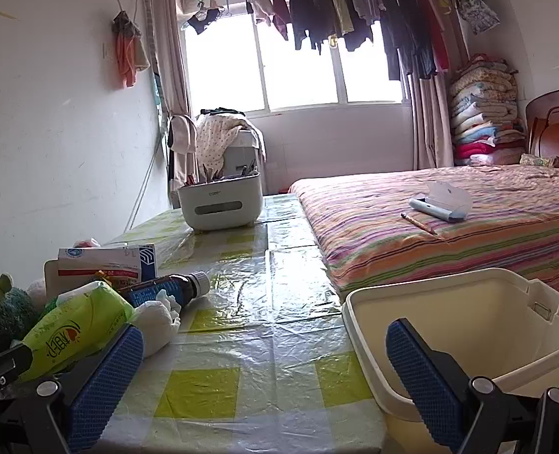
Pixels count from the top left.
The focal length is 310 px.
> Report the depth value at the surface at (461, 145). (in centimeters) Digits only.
245.0
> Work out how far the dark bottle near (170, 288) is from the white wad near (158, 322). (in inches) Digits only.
2.4
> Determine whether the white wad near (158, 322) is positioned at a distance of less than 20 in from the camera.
yes
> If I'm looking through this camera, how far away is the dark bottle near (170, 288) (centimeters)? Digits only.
30.4
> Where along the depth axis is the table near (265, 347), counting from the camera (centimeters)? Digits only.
24.1
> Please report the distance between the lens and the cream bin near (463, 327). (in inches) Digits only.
11.4
